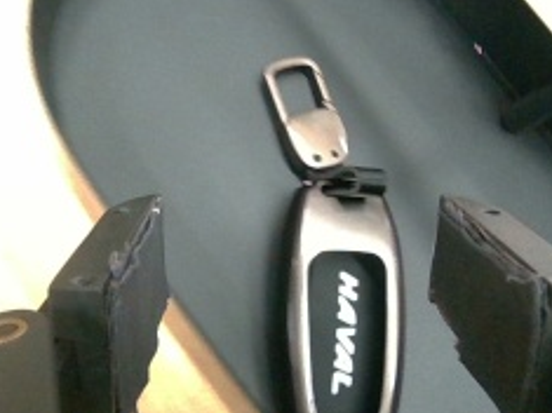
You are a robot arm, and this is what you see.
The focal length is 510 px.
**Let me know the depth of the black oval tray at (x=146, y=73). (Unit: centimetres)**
Close to 18.3 cm.

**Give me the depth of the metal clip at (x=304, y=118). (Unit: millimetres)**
The metal clip at (x=304, y=118) sits about 186 mm away.

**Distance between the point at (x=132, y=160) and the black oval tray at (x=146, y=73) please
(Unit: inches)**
They're about 1.3 in apart.

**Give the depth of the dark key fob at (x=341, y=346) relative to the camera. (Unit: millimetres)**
The depth is 159 mm.

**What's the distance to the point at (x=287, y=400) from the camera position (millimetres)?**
Maybe 160 mm.

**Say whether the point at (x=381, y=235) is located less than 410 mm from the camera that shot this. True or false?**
True

